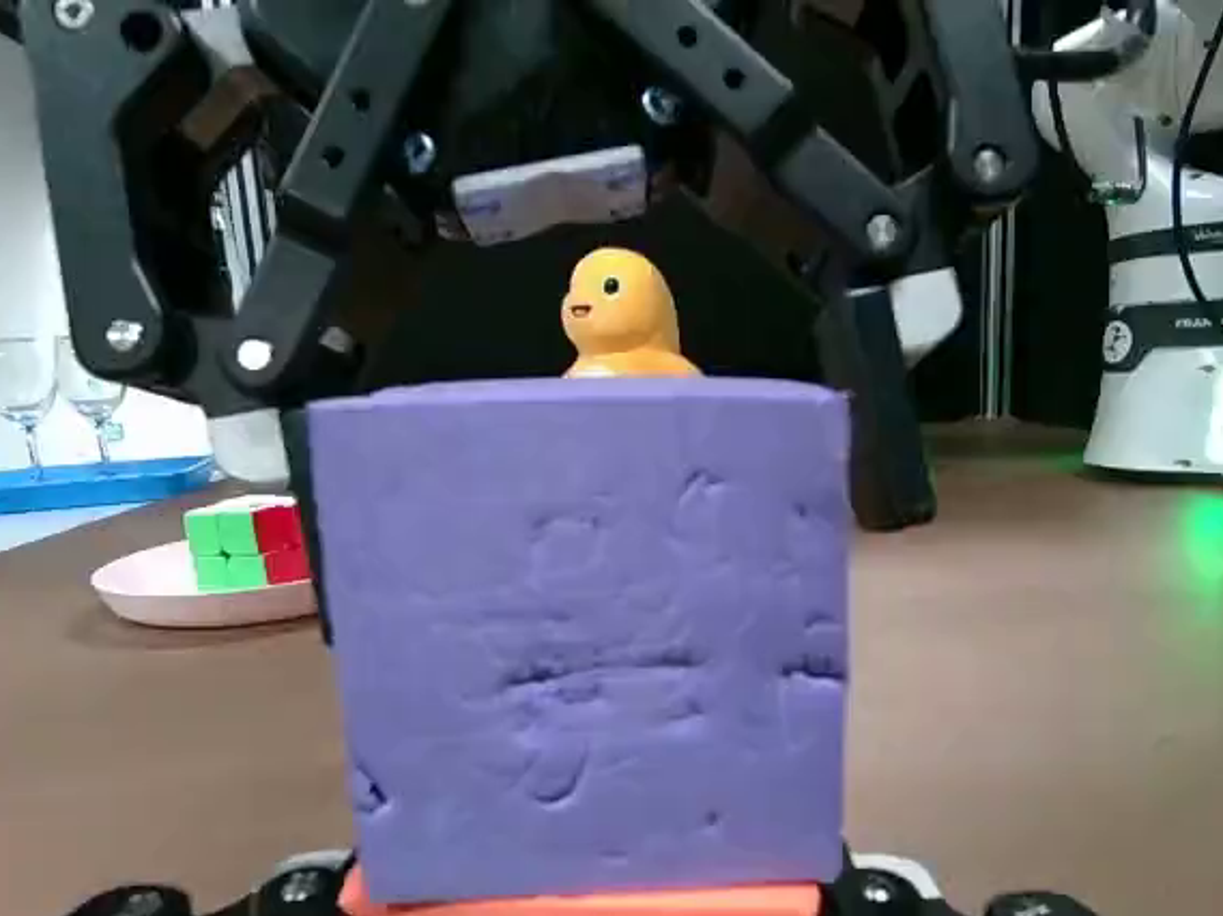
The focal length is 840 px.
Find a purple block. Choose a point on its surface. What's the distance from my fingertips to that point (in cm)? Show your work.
Where the fingertips would meet: at (621, 798), depth ≈ 15.6 cm
Purple block: at (587, 575), depth ≈ 9.5 cm
Forward = object depth − fingertip depth = 9.5 − 15.6 = -6.1 cm
Right of the fingertips ≈ -0.1 cm
Down from the fingertips ≈ -4.5 cm
Distance = √(forward² + right² + down²) = √((-6.1)² + (-0.1)² + (-4.5)²) = 7.6 cm
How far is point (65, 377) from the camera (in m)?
1.070
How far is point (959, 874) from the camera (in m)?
0.200
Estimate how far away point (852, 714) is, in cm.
29.0
